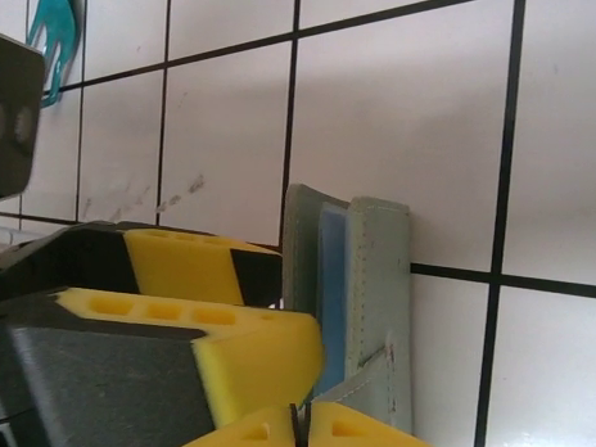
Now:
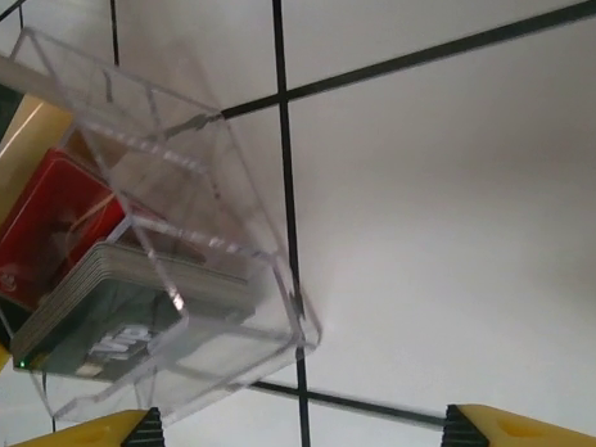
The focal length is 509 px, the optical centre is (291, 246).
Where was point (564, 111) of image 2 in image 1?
out of view
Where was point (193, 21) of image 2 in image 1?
out of view
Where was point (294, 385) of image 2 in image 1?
out of view
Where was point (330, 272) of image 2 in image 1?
out of view
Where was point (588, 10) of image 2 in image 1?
out of view
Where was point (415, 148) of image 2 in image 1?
out of view
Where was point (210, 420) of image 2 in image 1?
[385, 62]
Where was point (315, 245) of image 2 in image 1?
out of view
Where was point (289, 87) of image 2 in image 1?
out of view
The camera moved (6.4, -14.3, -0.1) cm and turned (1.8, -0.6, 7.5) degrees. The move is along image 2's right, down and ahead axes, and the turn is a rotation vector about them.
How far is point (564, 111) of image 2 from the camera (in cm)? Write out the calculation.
In image 1: out of view, so can't triangulate
Depth by eye ≈ 11.5 cm
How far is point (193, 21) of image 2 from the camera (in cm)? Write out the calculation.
In image 1: out of view, so can't triangulate
Depth by eye ≈ 19.6 cm
